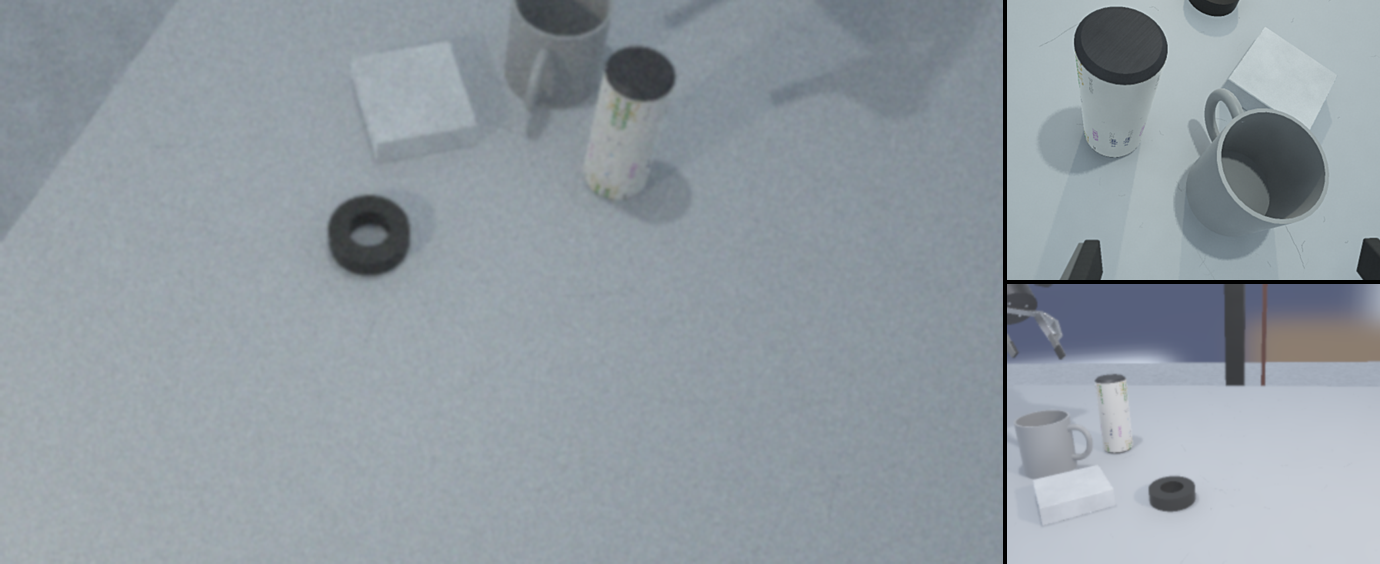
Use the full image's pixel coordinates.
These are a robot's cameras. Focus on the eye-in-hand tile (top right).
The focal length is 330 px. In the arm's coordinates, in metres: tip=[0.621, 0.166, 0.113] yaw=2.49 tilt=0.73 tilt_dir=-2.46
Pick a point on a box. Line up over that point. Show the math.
Box: at (1281, 79)
Spot straight below the gripper: (1156, 264)
Error right in the image ≈ 0.122 m
Error up in the image ≈ 0.175 m
Image right, in the arm's axes = (cos(yaw), sin(yaw)) = (cos(2.49), sin(2.49)) = (-0.795, 0.606)
Image up, in the arm's axes = (-sin(yaw), cos(yaw)) = (-0.606, -0.795)
Move = error right × image right + error up × image up = 0.122 × (-0.795, 0.606) + 0.175 × (-0.606, -0.795) = (-0.203, -0.065) m
Target = tip + move = (0.621, 0.166) + (-0.203, -0.065) = (0.418, 0.101) m
Distance to move = √((-0.203)² + (-0.065)²) = 0.213 m
Lined up before the move (within 0.02 m)? 0.213 ≥ 0.02, so no
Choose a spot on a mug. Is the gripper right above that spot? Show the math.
Mug: at (1255, 171)
Spot straight below the gripper: (1156, 264)
Error right in the image ≈ 0.096 m
Error up in the image ≈ 0.084 m
Image right, in the arm's axes = (cos(yaw), sin(yaw)) = (cos(2.49), sin(2.49)) = (-0.795, 0.606)
Image up, in the arm's axes = (-sin(yaw), cos(yaw)) = (-0.606, -0.795)
Move = error right × image right + error up × image up = 0.096 × (-0.795, 0.606) + 0.084 × (-0.606, -0.795) = (-0.127, -0.009) m
Target = tip + move = (0.621, 0.166) + (-0.127, -0.009) = (0.494, 0.157) m
Distance to move = √((-0.127)² + (-0.009)²) = 0.127 m
Lined up (within 0.02 m)? 0.127 ≥ 0.02, so no
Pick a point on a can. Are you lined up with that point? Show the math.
Can: at (1118, 76)
Spot straight below the gripper: (1156, 264)
Error right in the image ≈ -0.042 m
Error up in the image ≈ 0.093 m
Image right, in the arm's axes = (cos(yaw), sin(yaw)) = (cos(2.49), sin(2.49)) = (-0.795, 0.606)
Image up, in the arm's axes = (-sin(yaw), cos(yaw)) = (-0.606, -0.795)
Move = error right × image right + error up × image up = -0.042 × (-0.795, 0.606) + 0.093 × (-0.606, -0.795) = (-0.023, -0.099) m
Target = tip + move = (0.621, 0.166) + (-0.023, -0.099) = (0.598, 0.067) m
Distance to move = √((-0.023)² + (-0.099)²) = 0.102 m
Lined up (within 0.02 m)? 0.102 ≥ 0.02, so no
